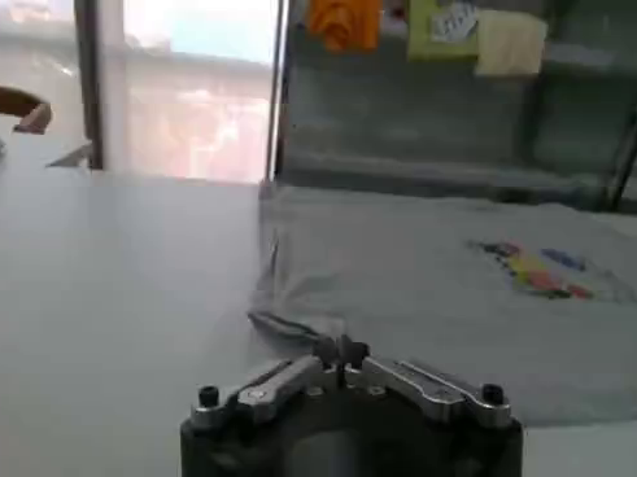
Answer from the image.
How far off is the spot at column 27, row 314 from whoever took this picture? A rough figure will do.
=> The z-distance from the camera to the spot at column 27, row 314 is 293 millimeters.
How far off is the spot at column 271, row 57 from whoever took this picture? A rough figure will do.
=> The z-distance from the camera to the spot at column 271, row 57 is 1601 millimeters.
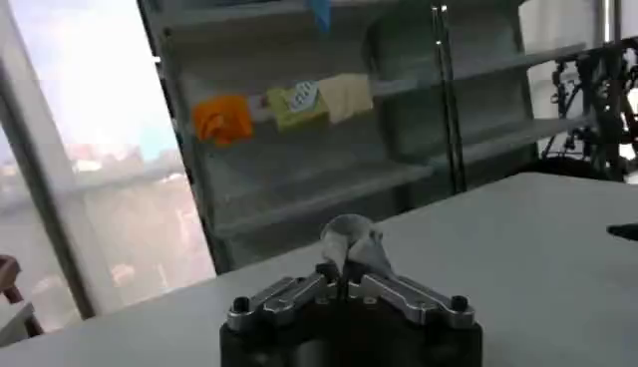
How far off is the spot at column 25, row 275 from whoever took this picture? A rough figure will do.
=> The z-distance from the camera to the spot at column 25, row 275 is 1532 millimeters.
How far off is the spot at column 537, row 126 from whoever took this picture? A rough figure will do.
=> The z-distance from the camera to the spot at column 537, row 126 is 1735 millimeters.
